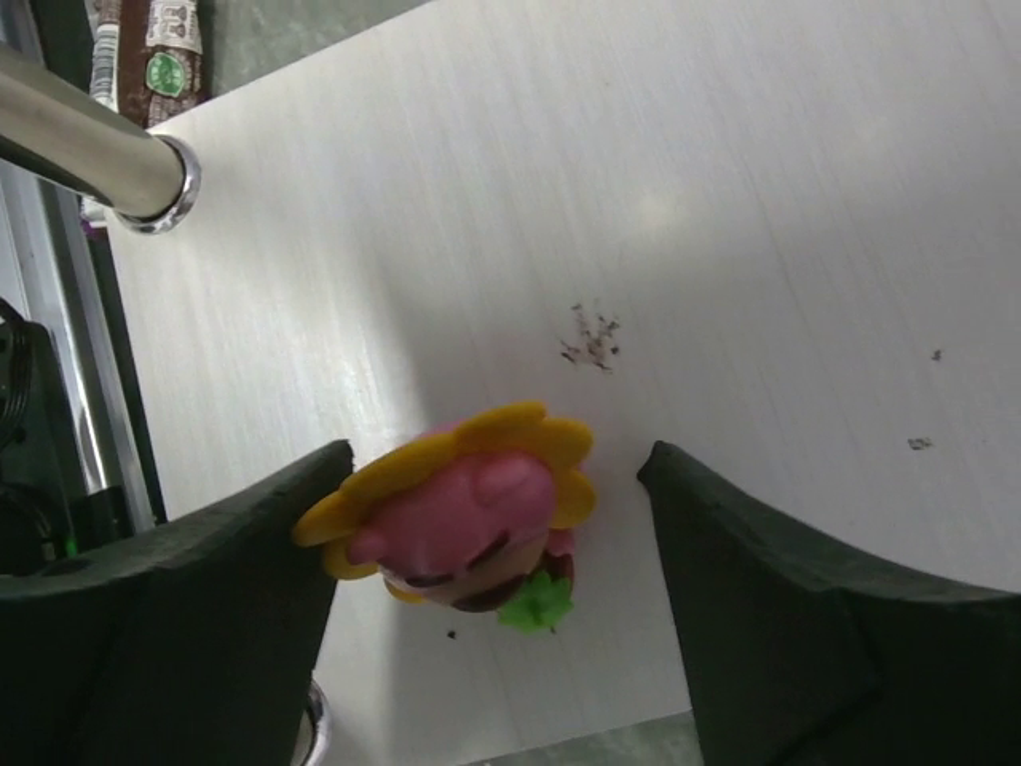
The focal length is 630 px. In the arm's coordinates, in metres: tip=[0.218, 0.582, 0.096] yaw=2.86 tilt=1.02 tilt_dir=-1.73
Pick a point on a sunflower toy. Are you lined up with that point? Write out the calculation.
Sunflower toy: pixel (466, 514)
Spot straight below the gripper: (499, 457)
Offset right in the image ≈ 0.006 m (as if seen from straight overhead; perspective puts the point's pixel left of the landing spot)
Offset up in the image ≈ -0.010 m
Image right, in the arm's axes = (cos(yaw), sin(yaw)) = (cos(2.86), sin(2.86)) = (-0.961, 0.278)
Image up, in the arm's axes = (-sin(yaw), cos(yaw)) = (-0.278, -0.961)
Move = offset right · image right + offset up · image up = 0.006 · (-0.961, 0.278) + (-0.010) · (-0.278, -0.961) = (-0.003, 0.011) m
Target = tip + move = (0.218, 0.582) + (-0.003, 0.011) = (0.215, 0.593) m
Length of the move = √((-0.003)² + 0.011²) = 0.011 m
Lined up (within 0.02 m)? 0.011 < 0.02, so yes
